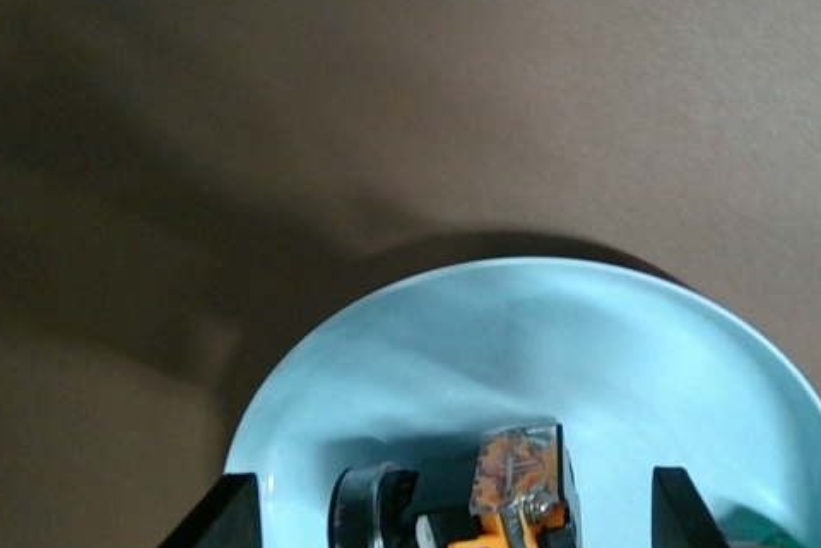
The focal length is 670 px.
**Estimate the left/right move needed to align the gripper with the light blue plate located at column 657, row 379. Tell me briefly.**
Roughly 0.056m right for the light blue plate located at column 657, row 379.

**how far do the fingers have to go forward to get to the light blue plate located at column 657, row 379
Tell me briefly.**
Looks like 0.030m.

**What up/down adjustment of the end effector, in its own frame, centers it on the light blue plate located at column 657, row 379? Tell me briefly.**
Shift 0.017m up to line up.

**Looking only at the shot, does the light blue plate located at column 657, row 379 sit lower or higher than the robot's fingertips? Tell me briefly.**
The light blue plate located at column 657, row 379 is higher in the shot.

